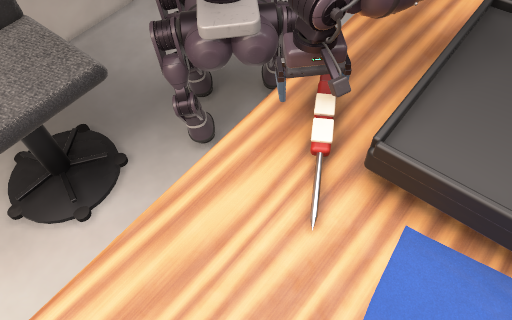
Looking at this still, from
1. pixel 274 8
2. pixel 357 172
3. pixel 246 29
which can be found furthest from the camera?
pixel 274 8

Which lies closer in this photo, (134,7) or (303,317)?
(303,317)

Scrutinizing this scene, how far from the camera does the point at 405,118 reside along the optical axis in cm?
61.0

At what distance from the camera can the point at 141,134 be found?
1684mm

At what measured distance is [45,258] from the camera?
1.379 m

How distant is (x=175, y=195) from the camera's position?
63.9 cm

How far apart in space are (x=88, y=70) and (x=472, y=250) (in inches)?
42.56

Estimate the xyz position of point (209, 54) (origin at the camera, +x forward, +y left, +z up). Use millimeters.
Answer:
(1188, 141, 321)

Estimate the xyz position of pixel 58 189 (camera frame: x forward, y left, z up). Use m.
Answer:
(1.494, 0.755, -0.113)

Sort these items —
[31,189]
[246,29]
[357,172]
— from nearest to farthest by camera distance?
[357,172], [246,29], [31,189]

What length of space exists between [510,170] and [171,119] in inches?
55.10

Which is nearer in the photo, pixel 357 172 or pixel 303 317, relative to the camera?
pixel 303 317

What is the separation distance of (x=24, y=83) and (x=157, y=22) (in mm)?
432

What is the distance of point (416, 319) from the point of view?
511mm

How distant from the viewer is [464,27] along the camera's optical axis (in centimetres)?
69.7

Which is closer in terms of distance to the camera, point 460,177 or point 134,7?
point 460,177

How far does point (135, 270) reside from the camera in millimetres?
569

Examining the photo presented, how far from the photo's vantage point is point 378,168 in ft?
1.941

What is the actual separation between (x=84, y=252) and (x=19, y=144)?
647 millimetres

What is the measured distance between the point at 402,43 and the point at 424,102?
25.3 cm

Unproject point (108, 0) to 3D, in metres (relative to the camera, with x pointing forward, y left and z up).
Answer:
(2.145, 0.810, 0.876)

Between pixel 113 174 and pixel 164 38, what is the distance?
0.607m

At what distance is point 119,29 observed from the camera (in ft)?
6.954
